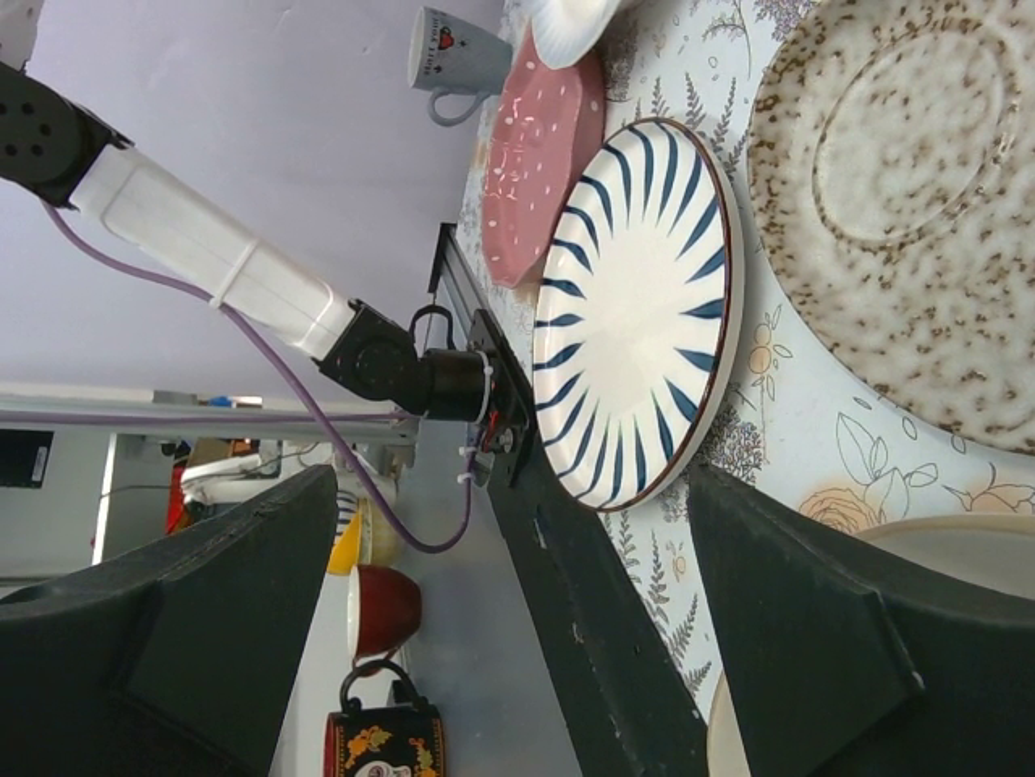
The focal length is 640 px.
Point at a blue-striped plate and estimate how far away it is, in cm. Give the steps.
Pixel: (641, 295)
Opposite edges: (600, 508), (676, 124)
Span in pixels = sqrt((676 - 600)^2 + (508 - 124)^2) = 391 px
Actual span: about 19.0 cm
Distance = focal length * actual span / span in pixels = 640 * 19.0 / 391 = 31.1 cm
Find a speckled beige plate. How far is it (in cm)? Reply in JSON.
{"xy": [893, 165], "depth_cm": 19.5}
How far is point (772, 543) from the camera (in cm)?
9.9
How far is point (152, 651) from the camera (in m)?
0.07
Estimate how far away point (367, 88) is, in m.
0.68
